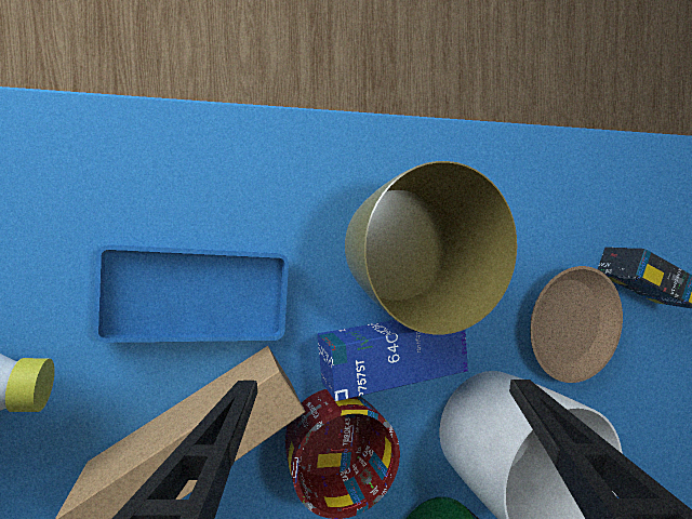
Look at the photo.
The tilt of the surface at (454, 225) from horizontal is 79°.
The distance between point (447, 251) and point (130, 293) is 24.4 cm.
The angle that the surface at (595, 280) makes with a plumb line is 43°.
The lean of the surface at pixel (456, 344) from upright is 90°.
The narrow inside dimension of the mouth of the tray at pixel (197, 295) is 5.7 cm.
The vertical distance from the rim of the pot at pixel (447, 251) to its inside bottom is 7.1 cm.
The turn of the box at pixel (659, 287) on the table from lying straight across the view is 22°.
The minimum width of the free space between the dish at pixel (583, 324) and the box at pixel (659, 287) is 0.4 cm.
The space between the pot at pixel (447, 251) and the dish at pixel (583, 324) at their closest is 8.8 cm.
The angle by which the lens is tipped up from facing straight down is 18°.
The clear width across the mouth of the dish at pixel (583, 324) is 10.4 cm.
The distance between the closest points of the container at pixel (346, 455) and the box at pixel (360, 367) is 0.4 cm.
